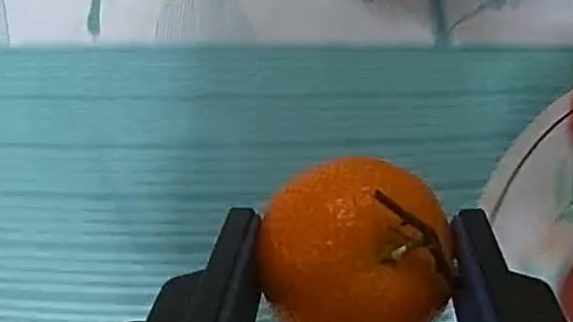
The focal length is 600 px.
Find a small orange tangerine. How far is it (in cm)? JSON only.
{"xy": [356, 255], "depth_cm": 10.3}
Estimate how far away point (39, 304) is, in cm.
16.8
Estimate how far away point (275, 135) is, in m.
0.202
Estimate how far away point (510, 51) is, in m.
0.230
